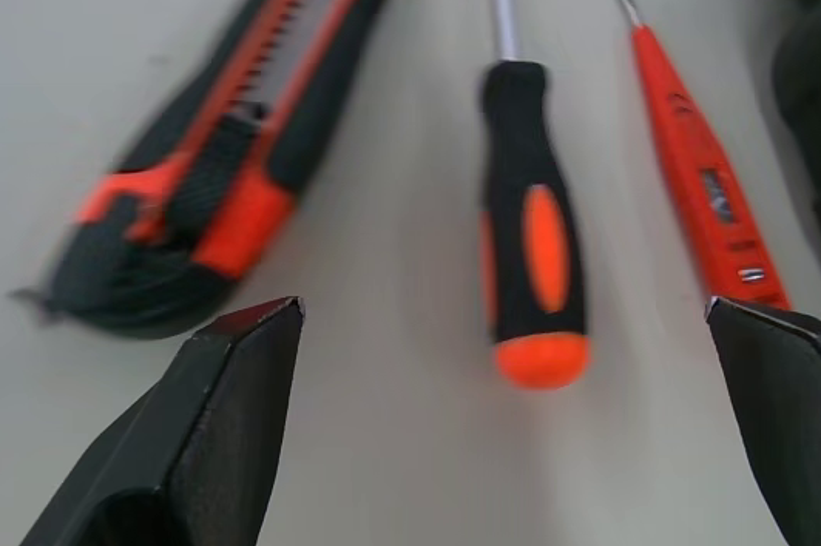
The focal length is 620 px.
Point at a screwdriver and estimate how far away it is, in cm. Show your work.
Pixel: (738, 270)
Edge pixels: (661, 162), (716, 139)
Span in the image = sqrt((716 - 661)^2 + (162 - 139)^2) = 60 px
Actual span ≈ 1.7 cm
Distance = focal length * actual span / span in the image = 620 * 1.7 / 60 = 17.6 cm
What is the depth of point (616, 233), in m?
0.166
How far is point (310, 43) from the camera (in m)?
0.154
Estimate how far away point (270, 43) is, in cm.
15.3
